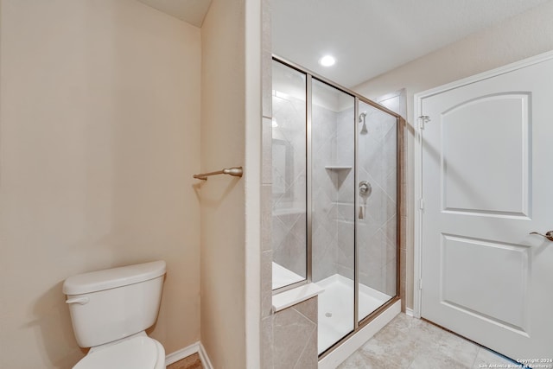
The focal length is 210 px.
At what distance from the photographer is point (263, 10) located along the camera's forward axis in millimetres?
884

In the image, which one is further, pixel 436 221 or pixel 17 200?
pixel 436 221

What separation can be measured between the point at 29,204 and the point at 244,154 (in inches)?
44.8

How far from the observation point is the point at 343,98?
1.79 metres

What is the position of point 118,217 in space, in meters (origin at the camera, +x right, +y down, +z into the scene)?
(-0.95, 0.20, 1.25)

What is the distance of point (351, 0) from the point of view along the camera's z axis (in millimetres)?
1312

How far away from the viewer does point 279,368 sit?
3.22 ft

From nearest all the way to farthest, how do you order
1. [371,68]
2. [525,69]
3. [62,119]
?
[62,119]
[525,69]
[371,68]

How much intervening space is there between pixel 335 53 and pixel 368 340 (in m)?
2.40

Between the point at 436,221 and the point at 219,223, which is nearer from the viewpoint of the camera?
the point at 219,223

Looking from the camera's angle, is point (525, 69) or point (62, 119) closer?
point (62, 119)

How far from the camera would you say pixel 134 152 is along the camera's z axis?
1.29m

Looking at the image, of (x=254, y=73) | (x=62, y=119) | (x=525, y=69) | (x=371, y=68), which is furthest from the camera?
(x=371, y=68)

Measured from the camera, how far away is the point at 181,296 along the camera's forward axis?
1.45 m

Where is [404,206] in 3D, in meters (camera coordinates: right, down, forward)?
(1.23, 0.21, 1.97)

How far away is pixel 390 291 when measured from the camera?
1991mm

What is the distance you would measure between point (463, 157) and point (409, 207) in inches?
22.9

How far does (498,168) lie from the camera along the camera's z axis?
1.47 m

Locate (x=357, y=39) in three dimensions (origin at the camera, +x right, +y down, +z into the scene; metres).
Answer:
(0.65, -1.17, 1.66)

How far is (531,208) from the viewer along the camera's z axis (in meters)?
1.35

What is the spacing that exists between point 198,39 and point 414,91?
6.29ft

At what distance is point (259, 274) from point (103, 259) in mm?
987

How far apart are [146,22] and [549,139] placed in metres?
2.66
